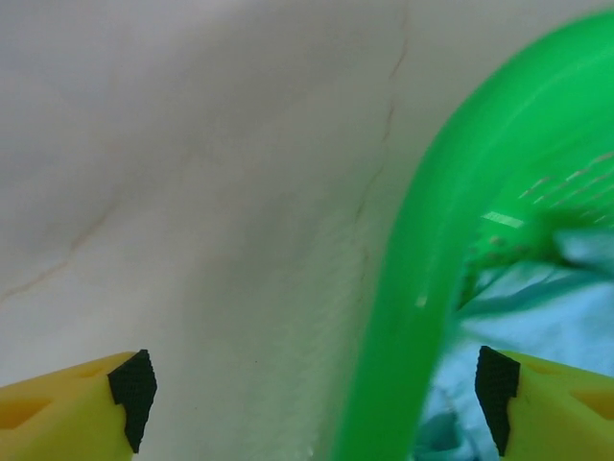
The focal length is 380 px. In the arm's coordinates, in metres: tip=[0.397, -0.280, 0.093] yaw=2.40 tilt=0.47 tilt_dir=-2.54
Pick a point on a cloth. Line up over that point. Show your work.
Cloth: at (547, 311)
Going straight down, the gripper lands at: (295, 311)
Offset right in the picture ≈ 0.101 m
Offset up in the picture ≈ 0.001 m
Picture right, in the arm's axes = (cos(yaw), sin(yaw)) = (cos(2.40), sin(2.40)) = (-0.737, 0.675)
Picture up, in the arm's axes = (-sin(yaw), cos(yaw)) = (-0.675, -0.737)
Move = offset right · picture right + offset up · picture up = 0.101 · (-0.737, 0.675) + 0.001 · (-0.675, -0.737) = (-0.075, 0.067) m
Goal = tip + move = (0.397, -0.280) + (-0.075, 0.067) = (0.322, -0.213) m
Length of the move = √((-0.075)² + 0.067²) = 0.101 m
Already lined up (within 0.02 m)? 0.101 ≥ 0.02, so no
